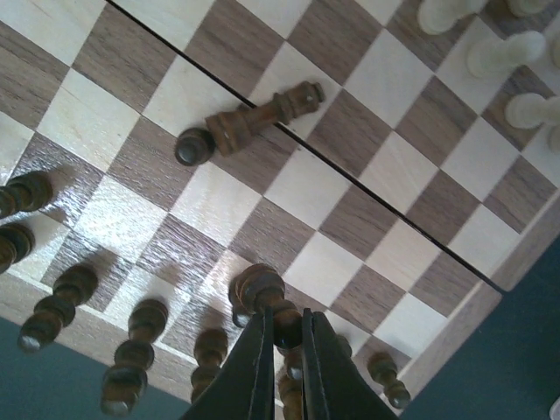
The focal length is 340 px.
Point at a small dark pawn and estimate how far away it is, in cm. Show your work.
Pixel: (26, 192)
Opposite edges: (17, 176), (28, 211)
Apparent size = sqrt((28 - 17)^2 + (211 - 176)^2) = 37 px
Physical size: about 1.4 cm
Depth = focal length * physical size / apparent size = 340 * 1.4 / 37 = 12.9 cm
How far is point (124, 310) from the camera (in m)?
0.162
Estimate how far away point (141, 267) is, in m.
0.157
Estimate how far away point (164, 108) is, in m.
0.140
